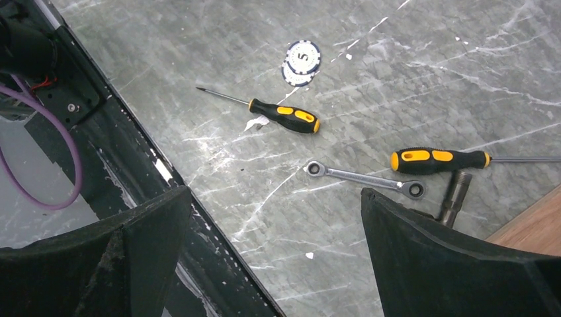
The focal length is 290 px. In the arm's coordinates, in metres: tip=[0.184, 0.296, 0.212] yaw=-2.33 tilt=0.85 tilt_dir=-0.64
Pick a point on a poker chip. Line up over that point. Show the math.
Poker chip: at (302, 54)
Where the gripper would land: (304, 168)
Error right in the picture ≈ -0.001 m
Error up in the picture ≈ 0.134 m
Picture right, in the arm's axes = (cos(yaw), sin(yaw)) = (cos(-2.33), sin(-2.33)) = (-0.688, -0.725)
Picture up, in the arm's axes = (-sin(yaw), cos(yaw)) = (0.725, -0.688)
Move = error right * picture right + error up * picture up = -0.001 * (-0.688, -0.725) + 0.134 * (0.725, -0.688) = (0.098, -0.091) m
New position = tip + move = (0.184, 0.296) + (0.098, -0.091) = (0.282, 0.205) m
Distance to move = sqrt(0.098^2 + (-0.091)^2) = 0.134 m
Lined up before moving (within 0.02 m)? 0.134 >= 0.02, so no
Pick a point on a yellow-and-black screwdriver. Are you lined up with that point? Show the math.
Yellow-and-black screwdriver: at (293, 118)
Where the gripper would land: (304, 168)
Error right in the picture ≈ -0.011 m
Error up in the picture ≈ 0.058 m
Picture right, in the arm's axes = (cos(yaw), sin(yaw)) = (cos(-2.33), sin(-2.33)) = (-0.688, -0.725)
Picture up, in the arm's axes = (-sin(yaw), cos(yaw)) = (0.725, -0.688)
Move = error right * picture right + error up * picture up = -0.011 * (-0.688, -0.725) + 0.058 * (0.725, -0.688) = (0.050, -0.032) m
New position = tip + move = (0.184, 0.296) + (0.050, -0.032) = (0.234, 0.264) m
Distance to move = sqrt(0.050^2 + (-0.032)^2) = 0.059 m
Lined up (within 0.02 m)? 0.059 >= 0.02, so no
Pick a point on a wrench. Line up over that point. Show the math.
Wrench: at (411, 188)
Where the gripper would land: (304, 168)
Error right in the picture ≈ 0.124 m
Error up in the picture ≈ -0.023 m
Picture right, in the arm's axes = (cos(yaw), sin(yaw)) = (cos(-2.33), sin(-2.33)) = (-0.688, -0.725)
Picture up, in the arm's axes = (-sin(yaw), cos(yaw)) = (0.725, -0.688)
Move = error right * picture right + error up * picture up = 0.124 * (-0.688, -0.725) + (-0.023) * (0.725, -0.688) = (-0.102, -0.074) m
New position = tip + move = (0.184, 0.296) + (-0.102, -0.074) = (0.082, 0.222) m
Distance to move = sqrt((-0.102)^2 + (-0.074)^2) = 0.126 m
Lined up before moving (within 0.02 m)? 0.126 >= 0.02, so no
